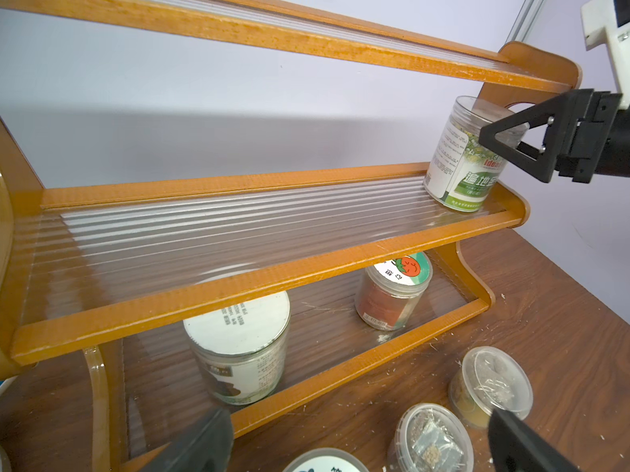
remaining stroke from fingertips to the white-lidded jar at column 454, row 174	26.0 centimetres
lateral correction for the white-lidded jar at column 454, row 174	right
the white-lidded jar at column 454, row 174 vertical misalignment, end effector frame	2.3 centimetres up
